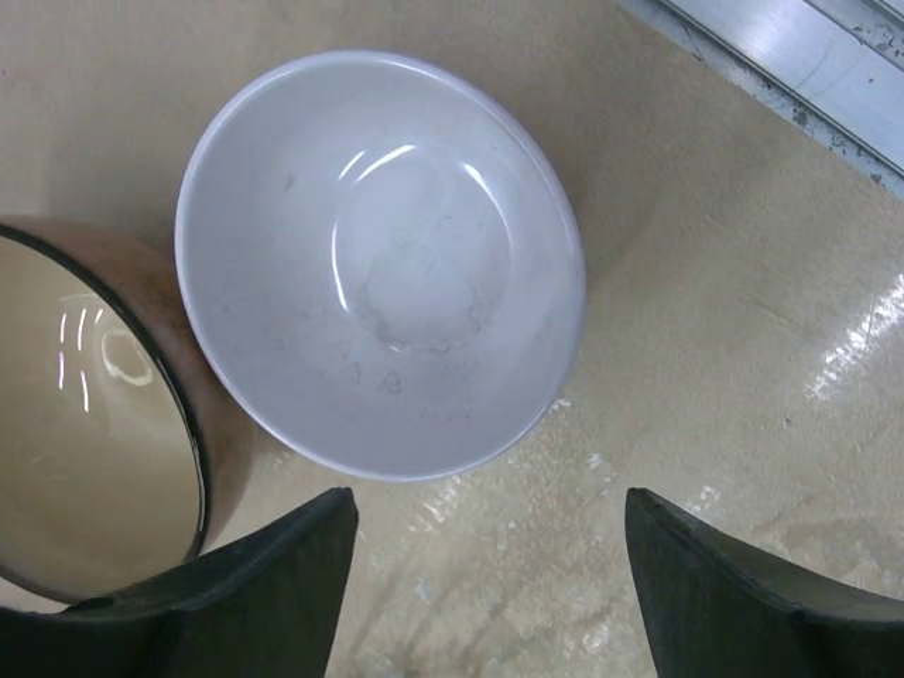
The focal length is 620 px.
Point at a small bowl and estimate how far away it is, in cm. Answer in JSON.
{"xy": [379, 246], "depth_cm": 19.7}
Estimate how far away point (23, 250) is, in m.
0.186
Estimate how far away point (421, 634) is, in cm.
26.0
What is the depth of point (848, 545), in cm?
20.2
